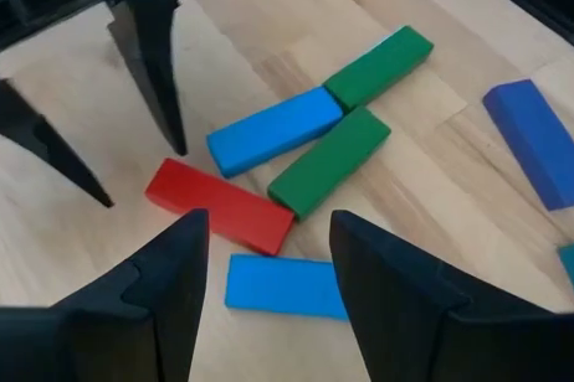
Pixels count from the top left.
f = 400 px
> Shift needed to aim at the blue bar at (x=275, y=284), excluding any forward motion? No need to be exact.
8 mm right, then 62 mm down
> Align with the blue block at (x=564, y=179): left or right?
Right
> how far left-right is the green block at (x=349, y=144) relative to the hand
No need to be exact.
52 mm right
> How far ahead of the fingertips, along the gripper's axis, is the blue bar at (x=275, y=284)? No need to be exact.
61 mm
> Robot self-check: advance 200 mm in gripper direction; still short of the blue block at (x=564, y=179)?
No
